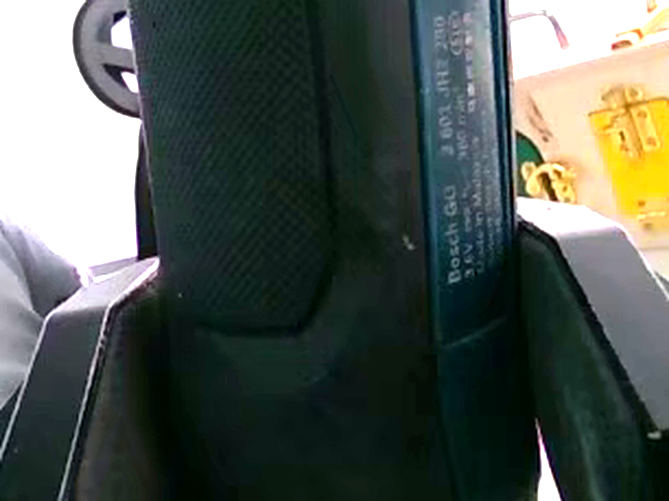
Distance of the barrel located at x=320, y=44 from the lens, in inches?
2.7

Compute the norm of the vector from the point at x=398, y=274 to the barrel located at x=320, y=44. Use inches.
0.8

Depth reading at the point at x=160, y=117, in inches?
2.9

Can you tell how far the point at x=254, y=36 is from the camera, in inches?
2.7

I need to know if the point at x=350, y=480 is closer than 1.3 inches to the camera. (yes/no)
No

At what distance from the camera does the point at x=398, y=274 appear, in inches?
2.9

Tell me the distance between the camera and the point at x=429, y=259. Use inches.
2.9

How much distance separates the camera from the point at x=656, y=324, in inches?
2.7

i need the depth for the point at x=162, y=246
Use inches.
3.2

